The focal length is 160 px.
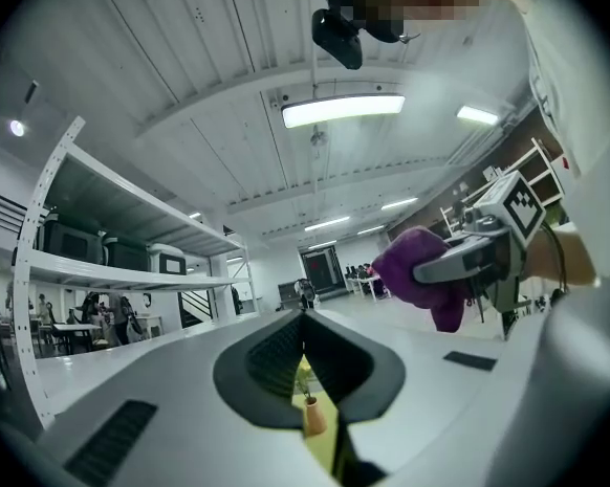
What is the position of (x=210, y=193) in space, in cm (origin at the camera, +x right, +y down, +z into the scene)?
(-151.0, -79.2, 219.7)

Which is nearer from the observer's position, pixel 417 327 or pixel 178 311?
pixel 417 327

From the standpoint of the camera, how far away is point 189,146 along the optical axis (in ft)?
4.353

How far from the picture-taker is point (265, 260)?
5.212 meters

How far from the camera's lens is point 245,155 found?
176.9 centimetres

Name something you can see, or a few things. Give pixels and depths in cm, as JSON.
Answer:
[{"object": "cloth", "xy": [405, 263], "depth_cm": 18.6}]

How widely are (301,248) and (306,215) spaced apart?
4.974 ft

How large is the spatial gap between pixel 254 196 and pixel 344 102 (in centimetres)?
215.0

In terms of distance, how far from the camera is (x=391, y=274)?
199mm

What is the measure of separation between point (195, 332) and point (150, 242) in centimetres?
91.1

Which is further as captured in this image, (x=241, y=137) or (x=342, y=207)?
(x=342, y=207)

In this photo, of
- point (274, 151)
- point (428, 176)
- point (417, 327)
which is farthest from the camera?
point (428, 176)

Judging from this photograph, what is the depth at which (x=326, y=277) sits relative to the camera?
5.688 m

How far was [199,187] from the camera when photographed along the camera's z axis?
76.18 inches

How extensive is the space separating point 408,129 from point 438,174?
8.612ft

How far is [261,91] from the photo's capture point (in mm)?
1042

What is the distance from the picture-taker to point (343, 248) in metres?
5.748

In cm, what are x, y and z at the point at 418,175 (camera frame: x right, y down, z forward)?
(290.5, -168.2, 333.2)
